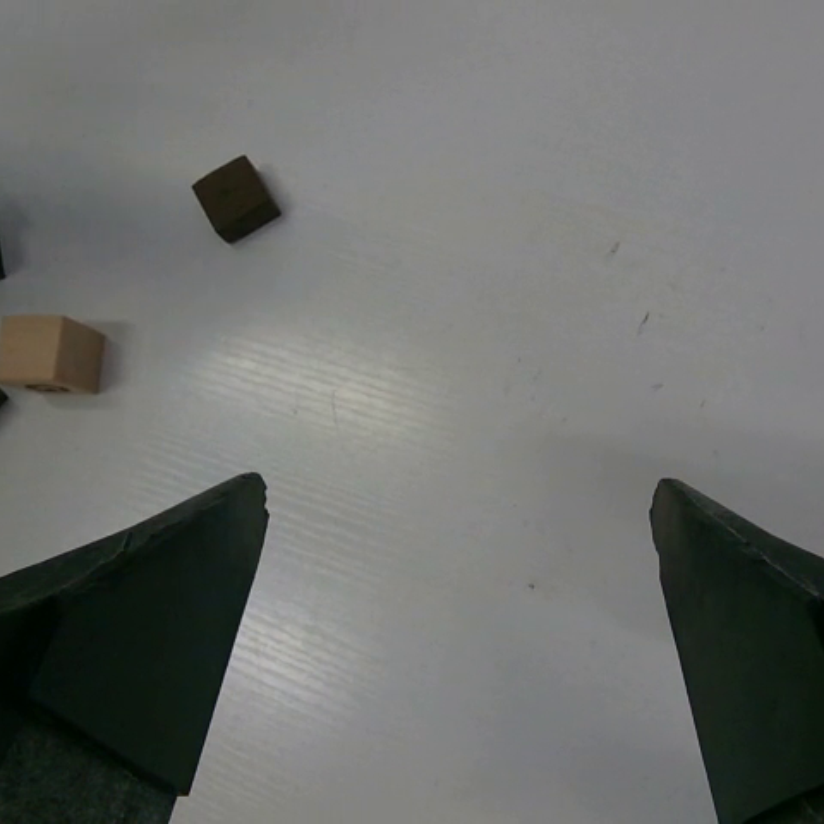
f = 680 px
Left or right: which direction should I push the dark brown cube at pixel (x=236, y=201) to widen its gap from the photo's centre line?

left

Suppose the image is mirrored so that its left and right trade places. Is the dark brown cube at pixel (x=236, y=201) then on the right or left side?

right

